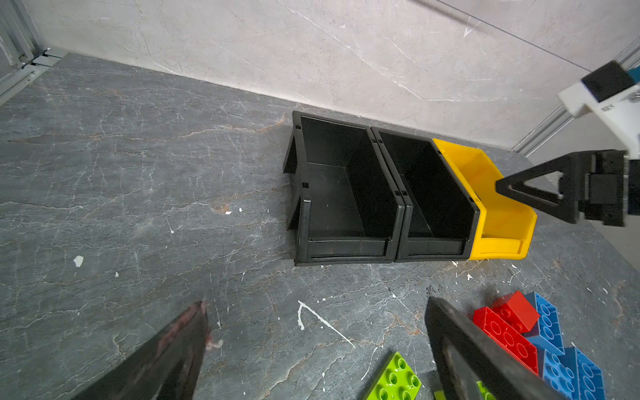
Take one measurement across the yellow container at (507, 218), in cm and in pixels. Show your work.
True size ≈ 18.4 cm
Edge pixels: (476, 148), (509, 258)
Size in the image = √((509 - 476)² + (258 - 148)²) = 115 px
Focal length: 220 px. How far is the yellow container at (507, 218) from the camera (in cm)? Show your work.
Depth = focal length × true size / size in the image = 220 × 18.4 / 115 = 35.2 cm
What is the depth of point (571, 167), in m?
0.230
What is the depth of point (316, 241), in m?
0.231
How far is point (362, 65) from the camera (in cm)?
47.2
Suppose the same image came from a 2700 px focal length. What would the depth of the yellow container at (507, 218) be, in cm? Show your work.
Depth = focal length × true size / size in the image = 2700 × 18.4 / 115 = 432.0 cm
